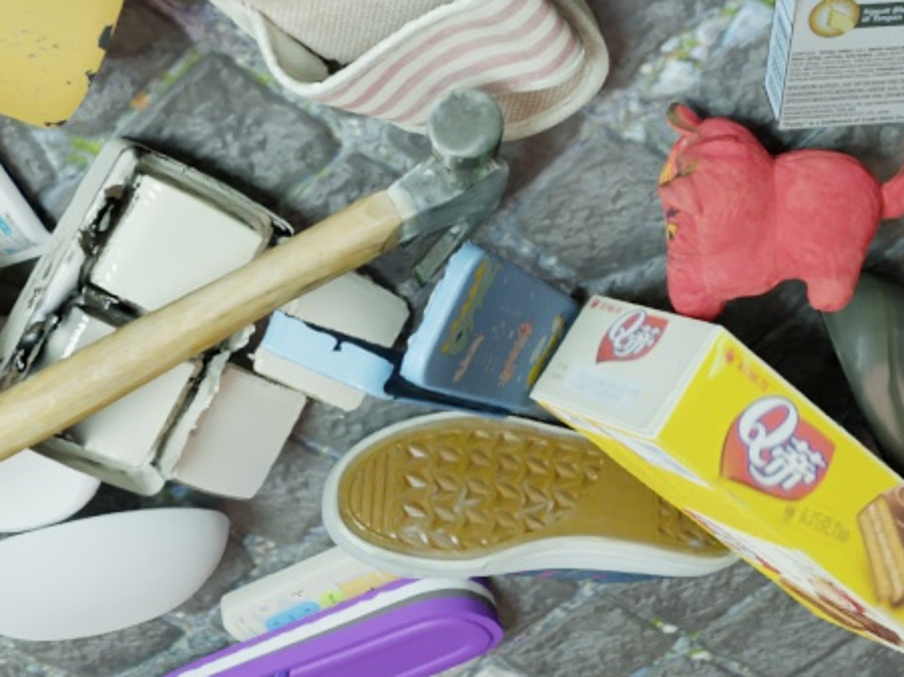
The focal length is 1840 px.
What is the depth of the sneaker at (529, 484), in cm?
98.1
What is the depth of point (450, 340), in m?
0.792
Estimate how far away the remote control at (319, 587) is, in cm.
104.2
